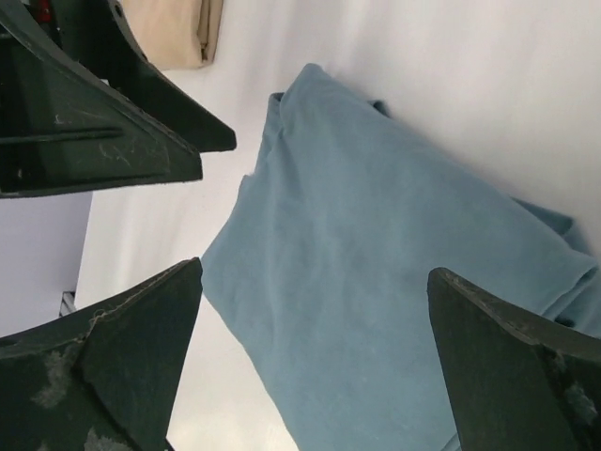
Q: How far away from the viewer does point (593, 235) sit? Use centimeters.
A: around 19.7 centimeters
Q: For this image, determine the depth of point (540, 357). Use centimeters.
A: around 7.2 centimeters
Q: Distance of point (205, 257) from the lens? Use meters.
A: around 0.426 meters
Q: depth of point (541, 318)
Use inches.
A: around 3.6 inches
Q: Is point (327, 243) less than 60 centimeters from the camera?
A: yes
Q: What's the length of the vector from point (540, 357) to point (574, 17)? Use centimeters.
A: around 21.9 centimeters
